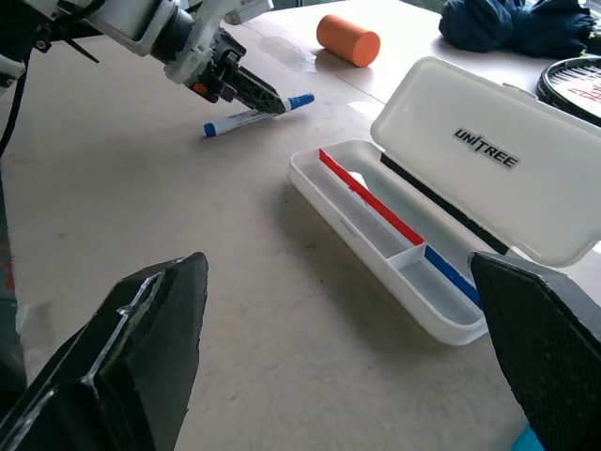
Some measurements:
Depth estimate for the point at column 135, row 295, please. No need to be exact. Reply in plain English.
The z-distance from the camera to the point at column 135, row 295 is 7cm.
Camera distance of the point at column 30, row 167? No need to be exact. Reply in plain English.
The point at column 30, row 167 sits 32cm from the camera.
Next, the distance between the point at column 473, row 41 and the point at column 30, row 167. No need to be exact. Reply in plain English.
The estimated distance from the point at column 30, row 167 to the point at column 473, row 41 is 62cm.
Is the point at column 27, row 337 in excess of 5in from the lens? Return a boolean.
true
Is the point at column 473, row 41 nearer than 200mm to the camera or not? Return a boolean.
false
